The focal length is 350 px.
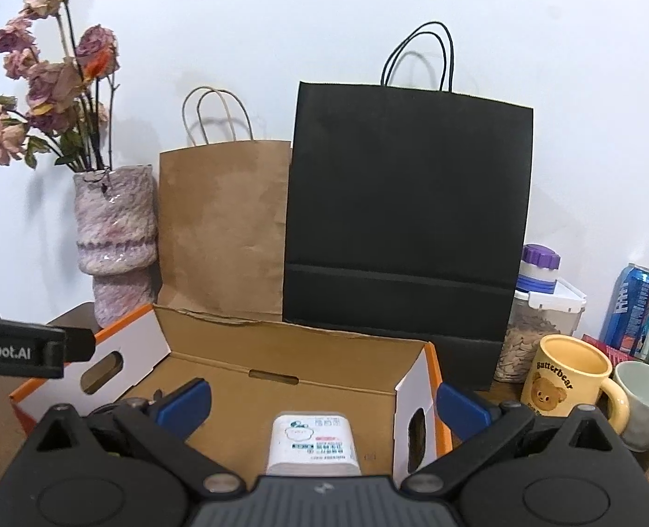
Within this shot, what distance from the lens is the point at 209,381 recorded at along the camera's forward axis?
1.194 ft

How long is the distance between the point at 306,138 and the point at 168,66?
319mm

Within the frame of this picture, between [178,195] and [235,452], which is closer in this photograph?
[235,452]

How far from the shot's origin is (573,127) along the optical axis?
1.248 feet

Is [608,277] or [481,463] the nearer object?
[481,463]

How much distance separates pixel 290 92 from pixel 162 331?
0.36 metres

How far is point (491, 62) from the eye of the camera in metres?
0.38

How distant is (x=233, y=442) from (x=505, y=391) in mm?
320

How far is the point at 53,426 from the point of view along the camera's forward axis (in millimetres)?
60

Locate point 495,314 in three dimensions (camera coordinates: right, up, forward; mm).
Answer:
(190, -53, 348)

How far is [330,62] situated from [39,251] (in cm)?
72.5

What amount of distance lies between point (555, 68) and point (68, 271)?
959 mm

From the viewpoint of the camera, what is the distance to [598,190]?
394 millimetres

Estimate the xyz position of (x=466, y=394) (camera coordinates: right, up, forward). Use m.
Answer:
(0.050, -0.045, 0.107)

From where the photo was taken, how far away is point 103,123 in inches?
19.29

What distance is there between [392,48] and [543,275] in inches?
13.81

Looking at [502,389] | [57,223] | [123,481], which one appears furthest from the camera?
[57,223]

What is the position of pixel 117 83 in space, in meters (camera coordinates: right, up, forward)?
(-0.363, 0.333, 0.473)

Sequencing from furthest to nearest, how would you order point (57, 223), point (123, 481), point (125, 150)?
point (57, 223) > point (125, 150) > point (123, 481)

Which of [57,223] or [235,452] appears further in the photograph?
[57,223]

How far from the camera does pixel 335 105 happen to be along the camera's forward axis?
1.110 feet

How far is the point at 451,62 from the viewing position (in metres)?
0.38

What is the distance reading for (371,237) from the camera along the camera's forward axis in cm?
36.1
